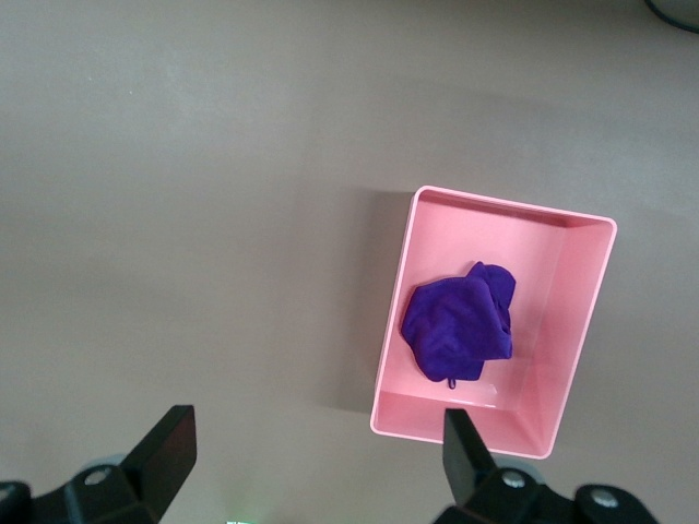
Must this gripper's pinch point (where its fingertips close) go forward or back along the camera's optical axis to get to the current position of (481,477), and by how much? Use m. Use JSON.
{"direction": "back", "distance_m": 0.052}

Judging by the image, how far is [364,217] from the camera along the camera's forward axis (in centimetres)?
59.3

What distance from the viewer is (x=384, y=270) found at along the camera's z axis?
60.8cm

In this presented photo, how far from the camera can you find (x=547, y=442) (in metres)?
0.547

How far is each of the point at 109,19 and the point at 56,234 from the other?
0.997 ft

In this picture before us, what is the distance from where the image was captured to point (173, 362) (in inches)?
25.18

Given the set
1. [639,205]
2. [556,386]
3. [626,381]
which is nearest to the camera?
[556,386]

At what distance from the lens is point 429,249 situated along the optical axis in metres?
0.598

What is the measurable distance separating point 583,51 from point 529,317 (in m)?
0.364

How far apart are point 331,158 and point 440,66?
0.616ft

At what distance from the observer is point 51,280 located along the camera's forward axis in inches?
24.29

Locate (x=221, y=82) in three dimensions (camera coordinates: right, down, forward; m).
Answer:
(-0.175, -0.242, 0.561)

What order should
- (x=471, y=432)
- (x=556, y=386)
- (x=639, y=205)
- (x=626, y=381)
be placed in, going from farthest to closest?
(x=626, y=381)
(x=639, y=205)
(x=556, y=386)
(x=471, y=432)

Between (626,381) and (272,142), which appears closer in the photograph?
(272,142)

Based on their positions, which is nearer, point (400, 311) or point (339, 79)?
point (339, 79)

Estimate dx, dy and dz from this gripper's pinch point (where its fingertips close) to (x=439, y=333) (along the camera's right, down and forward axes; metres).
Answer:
(0.132, 0.038, 0.425)

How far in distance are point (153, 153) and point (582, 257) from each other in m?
0.590

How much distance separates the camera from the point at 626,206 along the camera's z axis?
1.913 ft

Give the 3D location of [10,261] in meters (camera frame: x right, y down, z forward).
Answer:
(-0.501, -0.003, 0.613)

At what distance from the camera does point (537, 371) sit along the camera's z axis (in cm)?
60.0

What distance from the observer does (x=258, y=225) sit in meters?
0.597

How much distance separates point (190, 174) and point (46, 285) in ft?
0.915

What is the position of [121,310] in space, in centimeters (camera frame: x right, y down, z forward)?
(-34.3, 7.0, 62.5)

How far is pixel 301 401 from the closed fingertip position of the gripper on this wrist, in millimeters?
512

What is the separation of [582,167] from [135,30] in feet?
2.053

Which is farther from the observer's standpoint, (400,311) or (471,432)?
(400,311)

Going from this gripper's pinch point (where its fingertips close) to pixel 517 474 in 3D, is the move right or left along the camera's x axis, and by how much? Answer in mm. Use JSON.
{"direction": "right", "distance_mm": 52}
